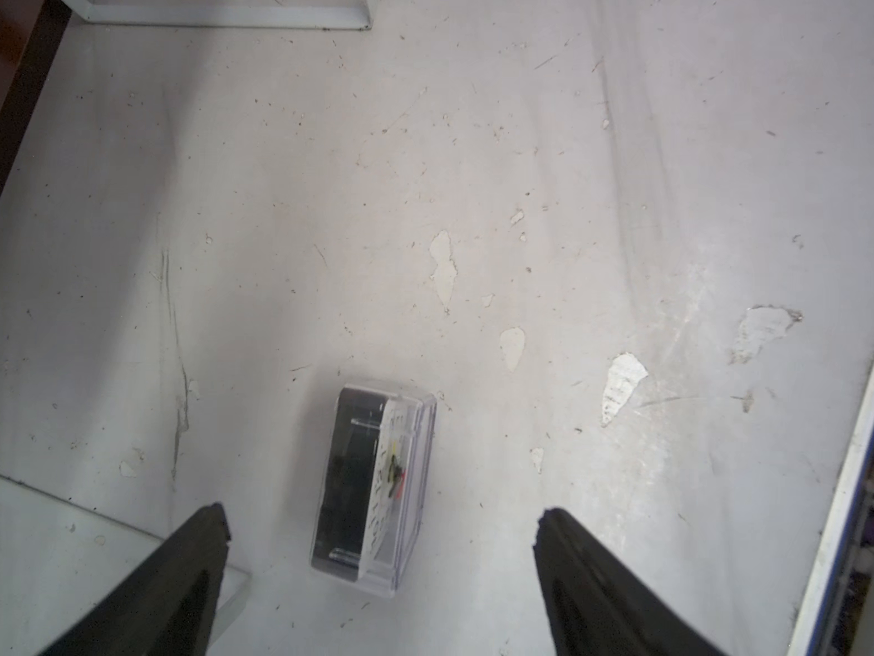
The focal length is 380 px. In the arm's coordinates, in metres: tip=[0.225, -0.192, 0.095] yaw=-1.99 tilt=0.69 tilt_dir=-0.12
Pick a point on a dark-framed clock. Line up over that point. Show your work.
Dark-framed clock: pixel (358, 451)
Spot straight below the gripper: (416, 488)
Gap right in the image: about -0.015 m
Gap up in the image: about 0.015 m
Image right, in the arm's axes = (cos(yaw), sin(yaw)) = (cos(-1.99), sin(-1.99)) = (-0.407, -0.913)
Image up, in the arm's axes = (-sin(yaw), cos(yaw)) = (0.913, -0.407)
Move = gap right * image right + gap up * image up = -0.015 * (-0.407, -0.913) + 0.015 * (0.913, -0.407) = (0.020, 0.008) m
New position = tip + move = (0.225, -0.192) + (0.020, 0.008) = (0.245, -0.184) m
Length of the move = sqrt(0.020^2 + 0.008^2) = 0.022 m
Lined up before moving (within 0.02 m)? 0.022 >= 0.02, so no
